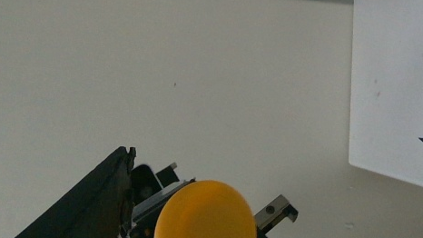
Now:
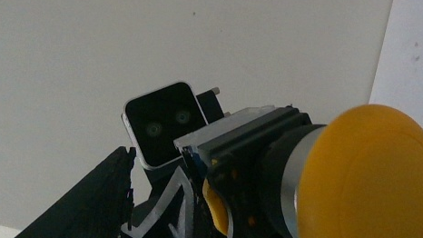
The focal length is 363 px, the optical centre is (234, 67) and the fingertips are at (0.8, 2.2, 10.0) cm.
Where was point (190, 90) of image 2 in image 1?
[150, 171]
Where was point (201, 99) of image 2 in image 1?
[161, 174]
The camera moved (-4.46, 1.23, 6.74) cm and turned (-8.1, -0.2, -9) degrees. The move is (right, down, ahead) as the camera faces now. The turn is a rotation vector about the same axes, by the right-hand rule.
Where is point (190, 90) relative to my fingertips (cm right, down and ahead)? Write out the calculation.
Match in image 1: (150, 171)
Lens distortion: small
With the camera's turn undone = (150, 171) rotated by (8.1, 0.2, 9) degrees = (143, 104)
Shift in x = 143 - 190 = -47 px
Pixels from centre = 143 - 234 = -91 px
Depth = (focal length * move right - pixels from centre * move ahead) / shift = (363 * (-4.46) - (-91) * 6.74) / (-47) = (-1618.98 - (-613.34)) / (-47) = -1005.64 / (-47) = 21.4 cm
Right of the camera = (x - centre x) * depth / focal length = (190 - 234) * 21.4 / 363 = -2.6 cm
Down from the camera = (y - centre y) * depth / focal length = (90 - 67) * 21.4 / 363 = 1.4 cm
From the fingertips = (right, down, depth) - fingertips = (-2.6, 1.4, 21.4) - (0.8, 2.2, 10.0) = (-3.4, -0.8, 11.4) cm
Between the fingers? no
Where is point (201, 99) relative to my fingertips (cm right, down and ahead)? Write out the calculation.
Match in image 1: (161, 174)
Lens distortion: small
With the camera's turn undone = (161, 174) rotated by (8.1, 0.2, 9) degrees = (153, 108)
Shift in x = 153 - 201 = -48 px
Pixels from centre = 153 - 234 = -81 px
Depth = (focal length * move right - pixels from centre * move ahead) / shift = (363 * (-4.46) - (-81) * 6.74) / (-48) = (-1618.98 - (-545.94)) / (-48) = -1073.04 / (-48) = 22.4 cm
Right of the camera = (x - centre x) * depth / focal length = (201 - 234) * 22.4 / 363 = -2.0 cm
Down from the camera = (y - centre y) * depth / focal length = (99 - 67) * 22.4 / 363 = 2.0 cm
From the fingertips = (right, down, depth) - fingertips = (-2.0, 2.0, 22.4) - (0.8, 2.2, 10.0) = (-2.8, -0.2, 12.4) cm
Between the fingers? no
